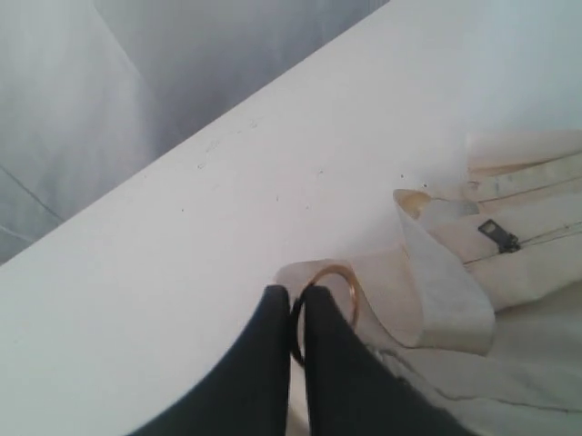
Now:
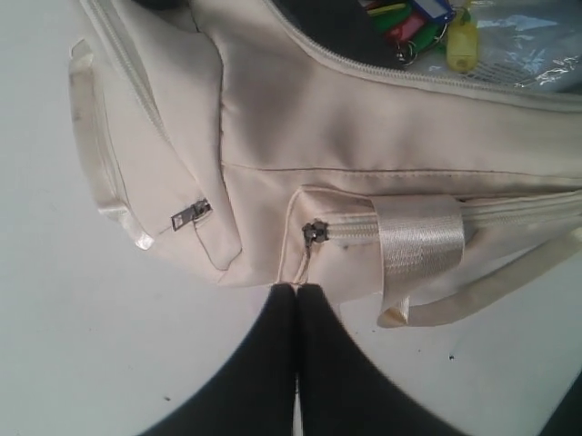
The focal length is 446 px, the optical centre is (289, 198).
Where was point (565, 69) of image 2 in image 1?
out of view
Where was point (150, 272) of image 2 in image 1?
out of view
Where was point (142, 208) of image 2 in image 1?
out of view
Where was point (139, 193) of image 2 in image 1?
out of view
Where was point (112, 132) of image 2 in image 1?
out of view
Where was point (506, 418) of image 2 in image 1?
out of view
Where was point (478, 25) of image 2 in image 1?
out of view
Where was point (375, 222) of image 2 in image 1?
out of view
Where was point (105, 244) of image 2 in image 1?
out of view
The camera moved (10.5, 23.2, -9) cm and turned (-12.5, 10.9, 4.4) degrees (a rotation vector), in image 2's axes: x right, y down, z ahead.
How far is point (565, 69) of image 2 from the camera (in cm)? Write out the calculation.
In image 1: out of view, so can't triangulate
Estimated depth ≈ 30.8 cm
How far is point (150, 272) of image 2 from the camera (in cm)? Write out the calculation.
In image 1: out of view, so can't triangulate
Estimated depth ≈ 36.6 cm
